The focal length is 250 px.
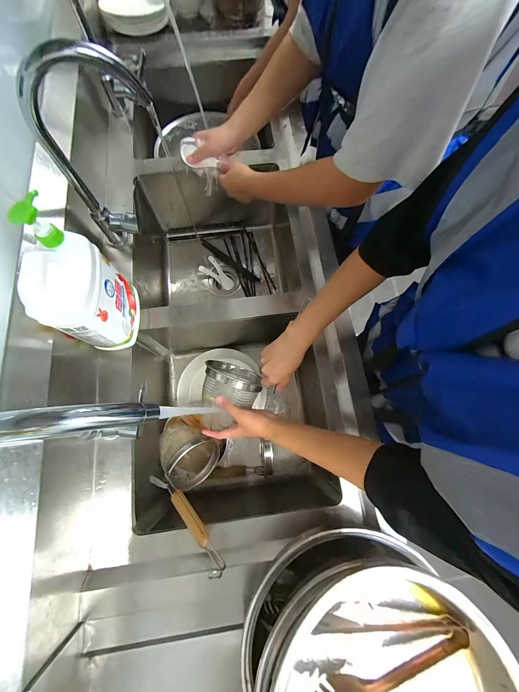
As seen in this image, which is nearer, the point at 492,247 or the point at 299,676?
the point at 492,247

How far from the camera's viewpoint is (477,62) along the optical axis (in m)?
0.262

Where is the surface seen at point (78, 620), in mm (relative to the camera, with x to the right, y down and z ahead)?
(-284, 429, 397)

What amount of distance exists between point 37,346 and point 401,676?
28.23 inches

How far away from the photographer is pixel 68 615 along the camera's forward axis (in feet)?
1.267

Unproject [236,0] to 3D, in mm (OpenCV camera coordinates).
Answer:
(-71, -1086, 796)

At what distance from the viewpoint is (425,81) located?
0.278 m

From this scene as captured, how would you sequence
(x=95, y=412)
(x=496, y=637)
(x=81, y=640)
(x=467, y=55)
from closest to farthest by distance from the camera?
(x=95, y=412)
(x=467, y=55)
(x=496, y=637)
(x=81, y=640)

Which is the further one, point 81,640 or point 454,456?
point 81,640

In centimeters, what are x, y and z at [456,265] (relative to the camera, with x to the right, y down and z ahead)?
(18.6, -7.6, 23.9)

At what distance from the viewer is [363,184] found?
38.6cm

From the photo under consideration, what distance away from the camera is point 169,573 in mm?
430

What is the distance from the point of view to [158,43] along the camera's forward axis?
2.489ft

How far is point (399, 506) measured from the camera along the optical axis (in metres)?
0.282

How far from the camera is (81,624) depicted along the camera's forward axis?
39.8cm

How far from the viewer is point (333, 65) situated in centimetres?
46.4

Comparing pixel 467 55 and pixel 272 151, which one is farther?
pixel 272 151

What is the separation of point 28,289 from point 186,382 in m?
0.442

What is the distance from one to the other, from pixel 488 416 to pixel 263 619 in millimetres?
453

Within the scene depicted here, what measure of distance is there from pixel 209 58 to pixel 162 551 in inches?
52.21

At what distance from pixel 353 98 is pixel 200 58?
704 millimetres

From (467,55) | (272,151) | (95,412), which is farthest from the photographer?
(272,151)

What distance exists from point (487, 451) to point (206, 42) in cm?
121.3
